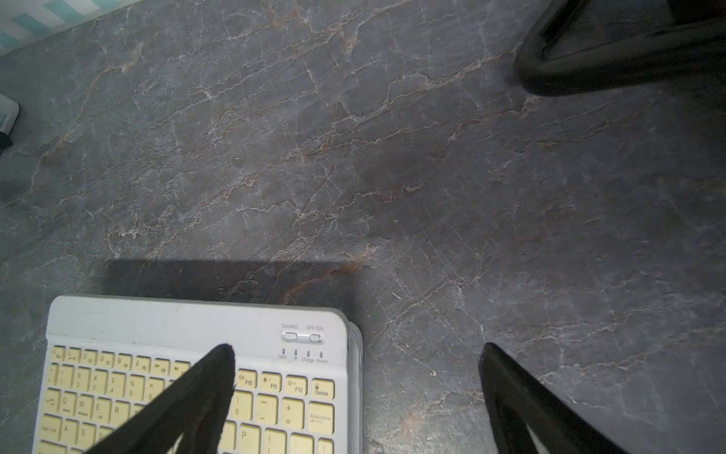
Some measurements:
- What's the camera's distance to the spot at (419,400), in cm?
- The camera is 16.3 cm from the spot at (419,400).
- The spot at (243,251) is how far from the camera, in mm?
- It's about 207 mm away.
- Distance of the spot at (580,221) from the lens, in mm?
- It's 155 mm away.
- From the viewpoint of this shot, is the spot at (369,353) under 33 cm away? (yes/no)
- yes
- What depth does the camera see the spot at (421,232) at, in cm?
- The depth is 17.6 cm.
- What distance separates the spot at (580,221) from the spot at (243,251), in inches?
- It's about 9.3 in.
